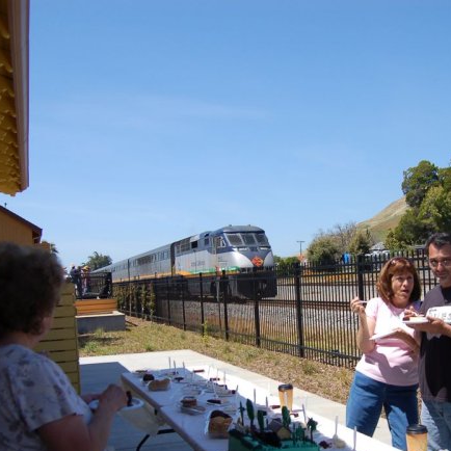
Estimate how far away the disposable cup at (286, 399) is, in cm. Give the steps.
Edges: (290, 383), (289, 410)
True size: about 16.4 cm
Apparent size = sqrt((290 - 289)^2 + (410 - 383)^2) = 27 px
Focal length: about 590 px
Distance = focal length * true size / apparent size = 590 * 16.4 / 27 = 358.4 cm
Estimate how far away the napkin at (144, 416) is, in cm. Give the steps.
Edges: (124, 407), (157, 433)
True size: about 20.2 cm
Apparent size = sqrt((157 - 124)^2 + (433 - 407)^2) = 42 px
Distance = focal length * true size / apparent size = 590 * 20.2 / 42 = 283.8 cm
